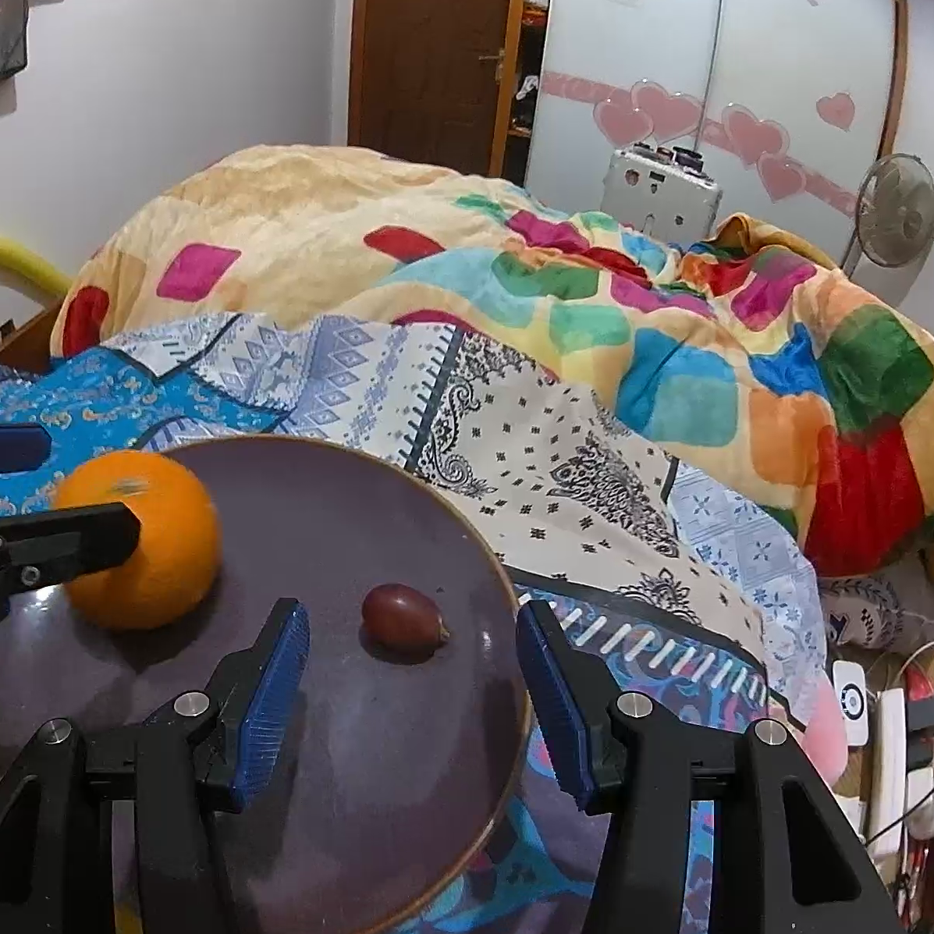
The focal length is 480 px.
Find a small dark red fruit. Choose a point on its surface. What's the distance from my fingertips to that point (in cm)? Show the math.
Where the fingertips would meet: at (412, 629), depth ≈ 12.9 cm
Small dark red fruit: at (404, 614), depth ≈ 14.9 cm
Ahead = object depth - fingertip depth = 14.9 - 12.9 = 2.0 cm
Right of the fingertips ≈ -0.2 cm
Down from the fingertips ≈ 0.1 cm
Straight-line distance = sqrt(ahead^2 + right^2 + down^2) = sqrt(2.0^2 + (-0.2)^2 + 0.1^2) = 2.0 cm
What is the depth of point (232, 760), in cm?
6.5
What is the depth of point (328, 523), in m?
0.184
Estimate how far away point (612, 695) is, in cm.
7.8
